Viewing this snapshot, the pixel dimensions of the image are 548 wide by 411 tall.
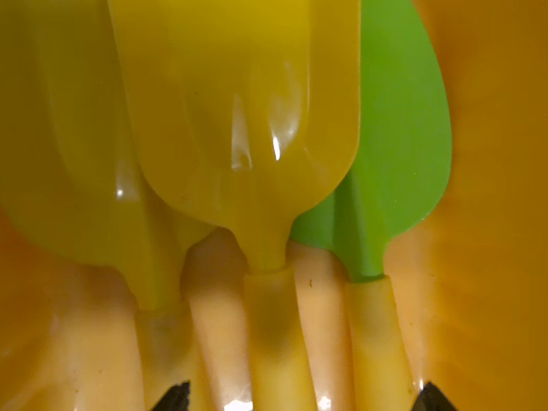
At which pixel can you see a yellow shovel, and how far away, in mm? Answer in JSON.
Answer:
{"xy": [230, 81], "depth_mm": 100}

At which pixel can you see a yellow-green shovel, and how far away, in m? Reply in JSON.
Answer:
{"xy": [33, 81], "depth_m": 0.095}

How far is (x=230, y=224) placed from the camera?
112mm

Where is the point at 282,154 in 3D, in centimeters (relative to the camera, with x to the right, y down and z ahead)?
(0.3, -1.4, 10.6)

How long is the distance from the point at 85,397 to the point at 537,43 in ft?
0.563

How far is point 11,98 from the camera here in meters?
0.095

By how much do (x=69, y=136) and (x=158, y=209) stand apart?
3.0cm

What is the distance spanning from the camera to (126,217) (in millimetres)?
112

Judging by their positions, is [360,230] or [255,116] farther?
[360,230]

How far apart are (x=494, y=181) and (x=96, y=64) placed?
0.394 ft

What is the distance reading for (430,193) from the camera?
0.121m

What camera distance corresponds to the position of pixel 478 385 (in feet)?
0.394

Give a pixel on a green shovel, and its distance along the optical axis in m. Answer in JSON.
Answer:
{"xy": [400, 120], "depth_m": 0.114}

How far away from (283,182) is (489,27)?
7.6 centimetres

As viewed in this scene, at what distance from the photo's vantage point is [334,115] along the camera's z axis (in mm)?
102

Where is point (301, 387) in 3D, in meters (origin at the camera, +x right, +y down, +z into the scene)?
(0.010, 0.056, 0.118)

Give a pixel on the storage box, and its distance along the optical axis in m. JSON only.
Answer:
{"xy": [515, 108], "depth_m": 0.096}

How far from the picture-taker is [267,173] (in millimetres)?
107

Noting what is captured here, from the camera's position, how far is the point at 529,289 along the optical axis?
96mm

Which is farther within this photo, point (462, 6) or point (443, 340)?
point (443, 340)
